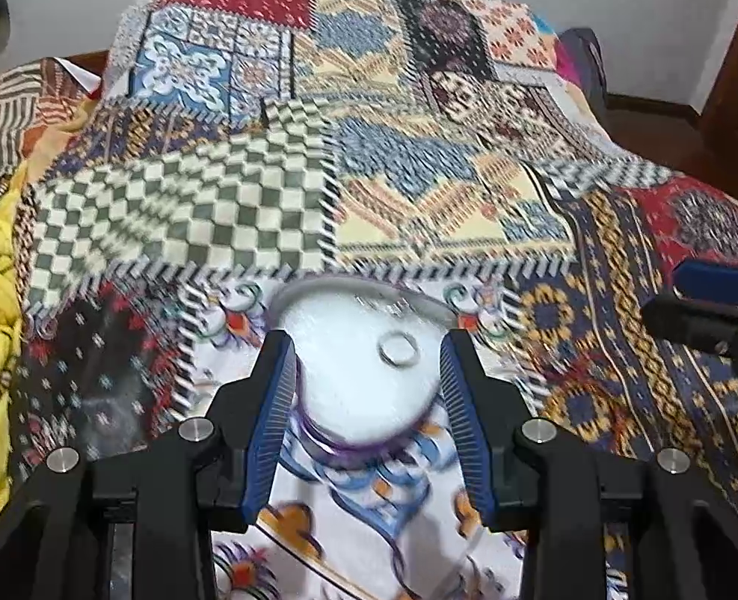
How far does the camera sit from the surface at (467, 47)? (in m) 0.628 m
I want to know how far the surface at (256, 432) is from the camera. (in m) 0.084 m
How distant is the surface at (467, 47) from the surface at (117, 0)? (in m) 1.190 m
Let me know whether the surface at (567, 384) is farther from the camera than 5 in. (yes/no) Yes
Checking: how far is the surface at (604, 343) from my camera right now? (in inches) 11.3 in
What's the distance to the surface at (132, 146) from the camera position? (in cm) 41.8 cm
